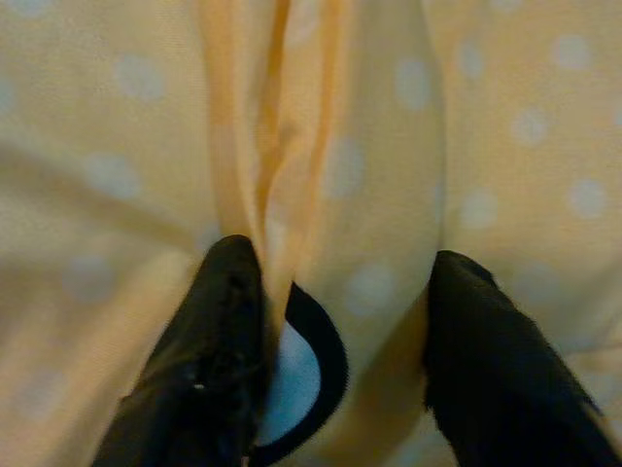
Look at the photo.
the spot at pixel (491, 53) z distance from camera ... 10cm
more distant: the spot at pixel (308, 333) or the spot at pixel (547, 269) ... The spot at pixel (547, 269)
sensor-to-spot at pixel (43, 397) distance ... 9cm
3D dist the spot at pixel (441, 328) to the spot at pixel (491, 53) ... 7cm
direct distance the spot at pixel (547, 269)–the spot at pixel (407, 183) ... 5cm
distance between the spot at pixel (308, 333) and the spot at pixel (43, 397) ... 6cm
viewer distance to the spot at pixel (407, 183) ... 8cm
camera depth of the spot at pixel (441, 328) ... 8cm
